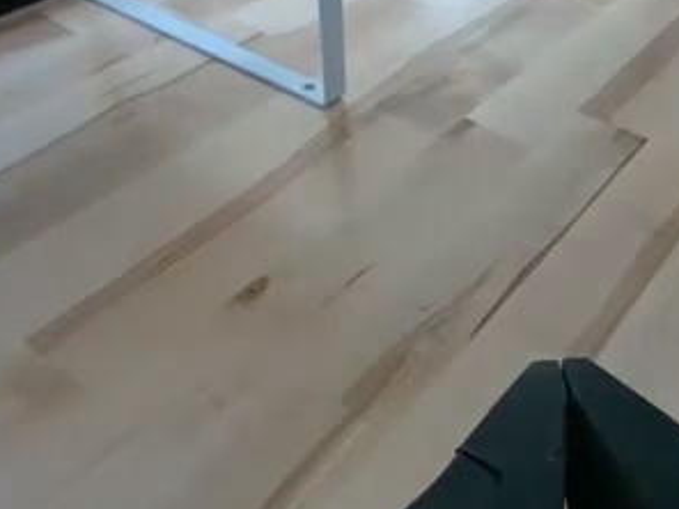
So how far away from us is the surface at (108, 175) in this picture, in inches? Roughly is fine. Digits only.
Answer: 15
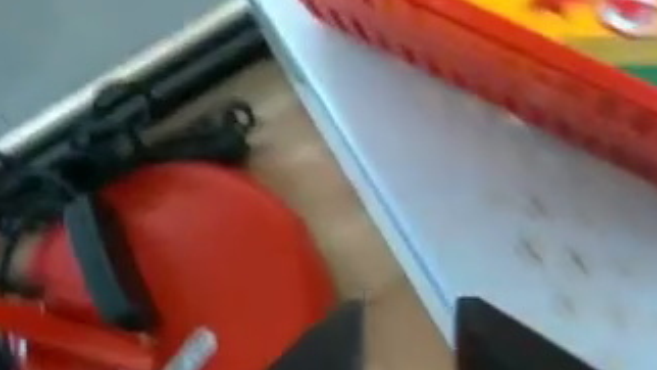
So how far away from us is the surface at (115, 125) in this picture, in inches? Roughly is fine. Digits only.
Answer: 13
